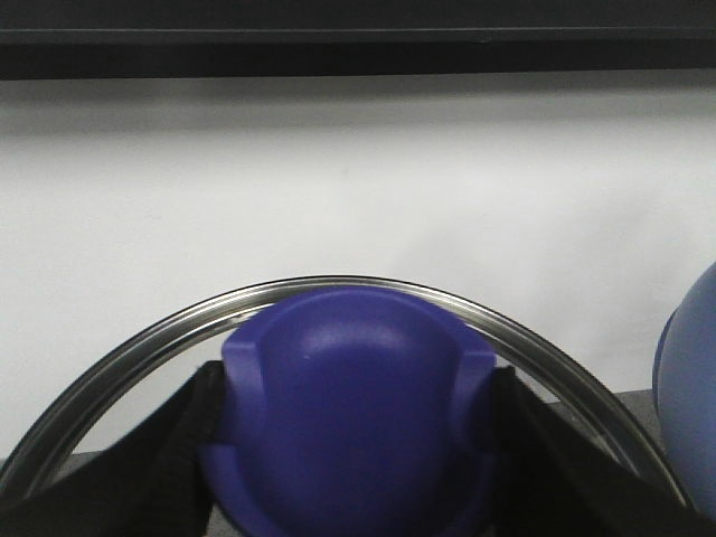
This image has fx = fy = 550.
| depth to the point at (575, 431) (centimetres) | 9.0 |
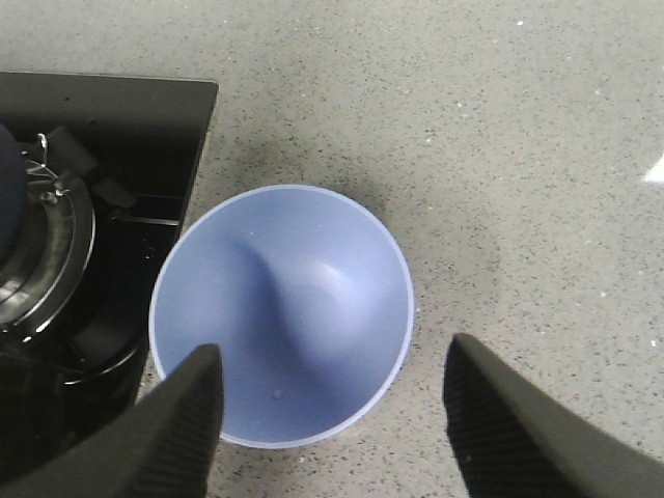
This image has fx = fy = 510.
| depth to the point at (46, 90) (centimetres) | 45.2 |
